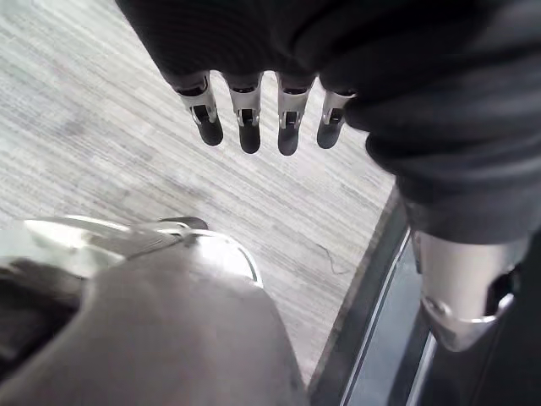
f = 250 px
The distance from the camera to the floor @ (93, 128) comes out to 53.4 cm.
Pixel (168, 327) sits 12.1 cm from the camera.
A straight line from the floor @ (93, 128) to pixel (143, 184) would be 14.9 cm long.
In camera coordinates, pixel (353, 304) has a depth of 66.8 cm.
